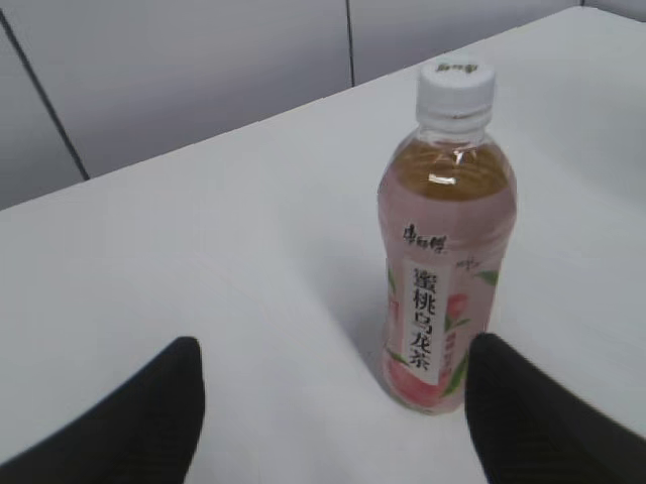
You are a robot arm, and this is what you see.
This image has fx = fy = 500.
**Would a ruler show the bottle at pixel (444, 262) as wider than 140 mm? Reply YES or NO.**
NO

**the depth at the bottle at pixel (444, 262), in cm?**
22.0 cm

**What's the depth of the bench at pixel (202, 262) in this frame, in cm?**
43.1 cm

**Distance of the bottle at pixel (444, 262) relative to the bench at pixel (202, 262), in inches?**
10.4 in

